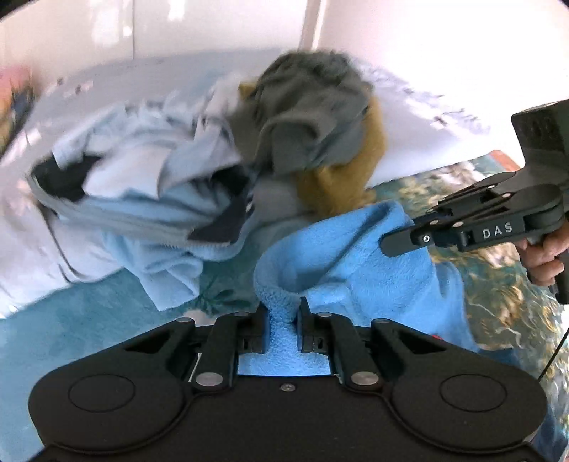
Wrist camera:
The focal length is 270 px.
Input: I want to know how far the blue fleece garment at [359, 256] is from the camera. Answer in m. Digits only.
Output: 0.189
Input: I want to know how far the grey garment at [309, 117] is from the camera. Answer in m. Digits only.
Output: 0.255
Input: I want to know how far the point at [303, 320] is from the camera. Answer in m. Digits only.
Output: 0.108
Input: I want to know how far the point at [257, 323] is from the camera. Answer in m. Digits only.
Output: 0.103
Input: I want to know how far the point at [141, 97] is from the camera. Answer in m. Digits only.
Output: 0.537
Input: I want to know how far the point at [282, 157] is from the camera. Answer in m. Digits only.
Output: 0.295
